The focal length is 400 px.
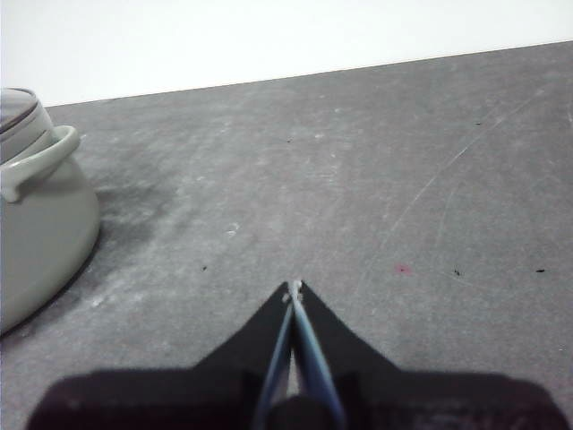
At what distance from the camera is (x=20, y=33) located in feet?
2.63

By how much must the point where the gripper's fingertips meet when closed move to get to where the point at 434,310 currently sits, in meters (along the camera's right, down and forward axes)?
(0.091, 0.036, 0.126)

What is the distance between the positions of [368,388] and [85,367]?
0.28 meters

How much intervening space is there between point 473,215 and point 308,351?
277 millimetres

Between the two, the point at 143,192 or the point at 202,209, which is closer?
the point at 202,209

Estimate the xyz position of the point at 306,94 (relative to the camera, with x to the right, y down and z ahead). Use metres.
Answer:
(0.021, -0.194, 0.657)

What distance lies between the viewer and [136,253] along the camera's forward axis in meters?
0.37

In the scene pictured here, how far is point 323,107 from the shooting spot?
0.60 m

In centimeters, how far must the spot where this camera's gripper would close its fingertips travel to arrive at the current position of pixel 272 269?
18.8

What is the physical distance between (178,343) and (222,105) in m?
0.49

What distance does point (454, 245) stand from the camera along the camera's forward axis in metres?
0.30

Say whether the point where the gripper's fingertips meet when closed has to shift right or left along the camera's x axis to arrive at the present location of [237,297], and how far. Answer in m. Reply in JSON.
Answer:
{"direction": "left", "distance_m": 0.042}

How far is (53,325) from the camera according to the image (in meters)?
0.31

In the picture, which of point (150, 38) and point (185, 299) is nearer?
point (185, 299)

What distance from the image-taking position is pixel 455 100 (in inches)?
20.73

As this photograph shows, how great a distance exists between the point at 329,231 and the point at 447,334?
0.434 ft

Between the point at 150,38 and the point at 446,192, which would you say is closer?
the point at 446,192

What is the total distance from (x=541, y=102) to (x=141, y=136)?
546 mm

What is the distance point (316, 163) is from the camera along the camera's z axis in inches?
17.87

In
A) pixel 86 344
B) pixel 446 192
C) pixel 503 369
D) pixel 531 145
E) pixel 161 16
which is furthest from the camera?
pixel 161 16

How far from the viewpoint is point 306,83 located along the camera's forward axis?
2.309 ft

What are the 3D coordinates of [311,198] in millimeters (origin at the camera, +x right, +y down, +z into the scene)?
(17, -15, 395)

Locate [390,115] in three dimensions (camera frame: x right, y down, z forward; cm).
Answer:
(12.7, -12.9, 52.8)

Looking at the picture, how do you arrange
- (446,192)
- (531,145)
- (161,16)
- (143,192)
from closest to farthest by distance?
(446,192) < (531,145) < (143,192) < (161,16)

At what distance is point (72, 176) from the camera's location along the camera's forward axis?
33.7 centimetres

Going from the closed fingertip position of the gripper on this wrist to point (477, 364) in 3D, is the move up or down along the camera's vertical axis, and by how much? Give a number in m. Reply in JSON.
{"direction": "down", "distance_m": 0.058}

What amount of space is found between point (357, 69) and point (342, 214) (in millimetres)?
443
